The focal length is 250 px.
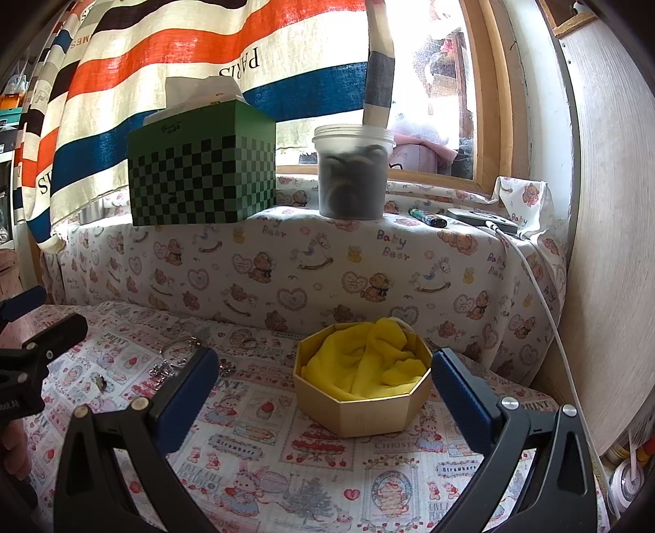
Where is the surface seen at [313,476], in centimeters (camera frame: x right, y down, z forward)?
(-0.8, 13.9, 13.4)

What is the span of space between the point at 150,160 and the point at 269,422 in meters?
0.313

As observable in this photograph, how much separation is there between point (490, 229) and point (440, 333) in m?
0.141

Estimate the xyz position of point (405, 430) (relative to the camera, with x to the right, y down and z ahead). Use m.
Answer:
(0.064, 0.124, 0.168)

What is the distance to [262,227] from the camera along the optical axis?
0.877ft

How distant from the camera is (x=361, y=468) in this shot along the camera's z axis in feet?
0.457

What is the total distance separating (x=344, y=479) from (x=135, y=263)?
395 millimetres

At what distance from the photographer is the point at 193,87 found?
237mm

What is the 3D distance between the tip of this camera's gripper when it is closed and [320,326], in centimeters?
17.6

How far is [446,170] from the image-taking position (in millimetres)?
424

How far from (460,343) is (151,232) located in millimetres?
447

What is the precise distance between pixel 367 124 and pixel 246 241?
0.192 m

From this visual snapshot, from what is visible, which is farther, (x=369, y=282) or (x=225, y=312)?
(x=225, y=312)

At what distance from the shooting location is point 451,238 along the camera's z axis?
239 mm

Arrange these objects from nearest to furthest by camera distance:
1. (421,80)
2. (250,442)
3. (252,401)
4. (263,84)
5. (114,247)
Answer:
(250,442), (252,401), (263,84), (114,247), (421,80)

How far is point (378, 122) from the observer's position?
24.1cm

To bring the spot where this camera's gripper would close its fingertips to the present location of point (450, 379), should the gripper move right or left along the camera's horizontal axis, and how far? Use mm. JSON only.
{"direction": "right", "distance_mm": 47}

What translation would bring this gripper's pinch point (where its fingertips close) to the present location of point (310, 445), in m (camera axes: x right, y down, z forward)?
(-0.013, 0.094, 0.032)

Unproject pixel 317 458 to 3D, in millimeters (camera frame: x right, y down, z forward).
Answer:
(-6, 134, 149)

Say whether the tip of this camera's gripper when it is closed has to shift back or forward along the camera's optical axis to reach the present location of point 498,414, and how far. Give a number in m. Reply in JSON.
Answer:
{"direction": "back", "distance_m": 0.074}

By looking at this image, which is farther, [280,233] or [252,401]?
[280,233]

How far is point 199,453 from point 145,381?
0.370ft

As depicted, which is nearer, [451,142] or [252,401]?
[252,401]

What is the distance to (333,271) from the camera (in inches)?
10.86

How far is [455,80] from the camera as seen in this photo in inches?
12.95

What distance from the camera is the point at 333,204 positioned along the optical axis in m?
0.269

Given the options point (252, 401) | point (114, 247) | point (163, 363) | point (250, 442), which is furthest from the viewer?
point (114, 247)
